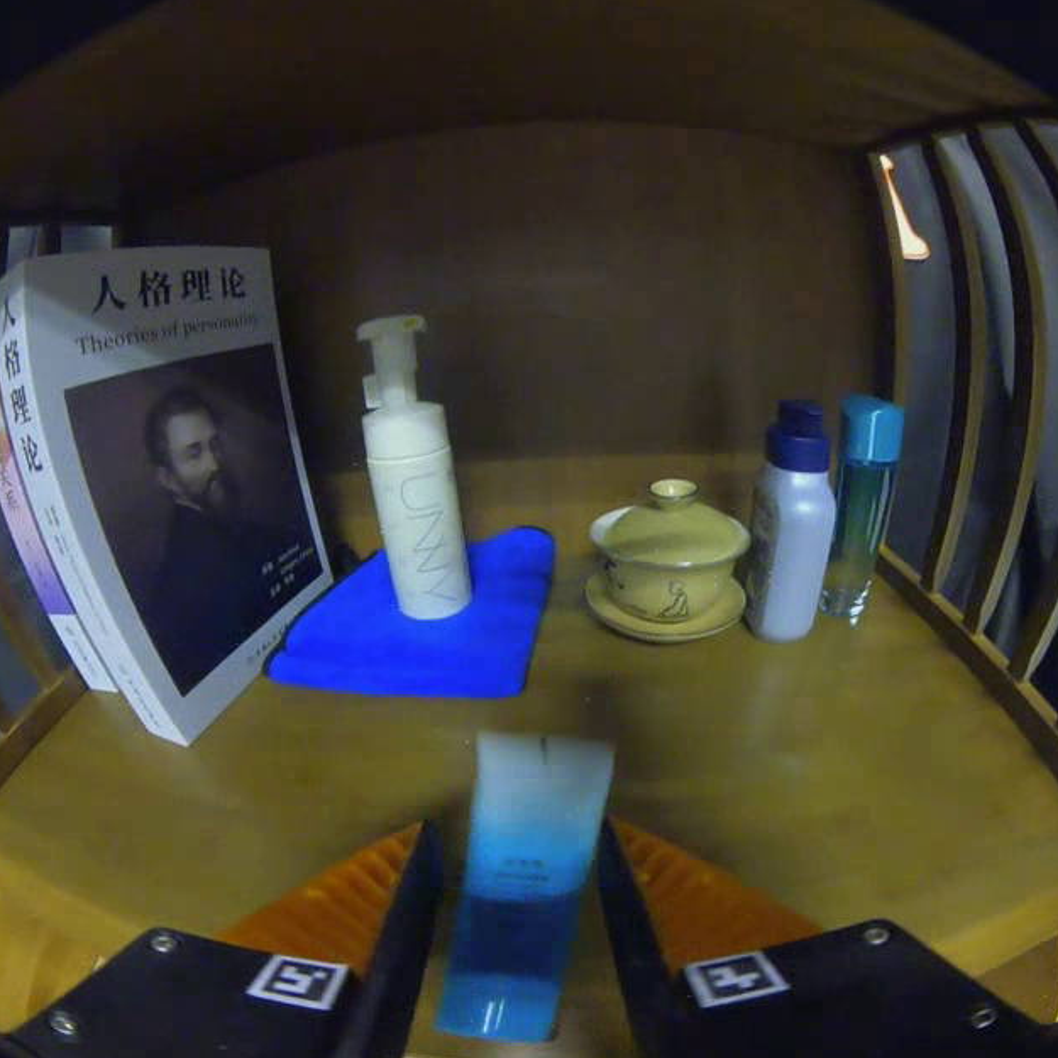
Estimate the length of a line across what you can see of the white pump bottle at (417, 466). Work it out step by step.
True span ≈ 4.4 cm
Edges: (368, 475), (452, 461)
Span in the image = √((452 − 368)² + (475 − 461)²) = 85 px
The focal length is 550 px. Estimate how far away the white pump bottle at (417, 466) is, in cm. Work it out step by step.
Distance from the camera = focal length × true span / span in the image = 550 × 4.4 / 85 = 28.5 cm
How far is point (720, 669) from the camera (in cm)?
26.5
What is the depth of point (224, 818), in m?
0.19
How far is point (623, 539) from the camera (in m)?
0.27
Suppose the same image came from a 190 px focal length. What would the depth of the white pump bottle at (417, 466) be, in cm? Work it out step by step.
Distance from the camera = focal length × true span / span in the image = 190 × 4.4 / 85 = 9.8 cm
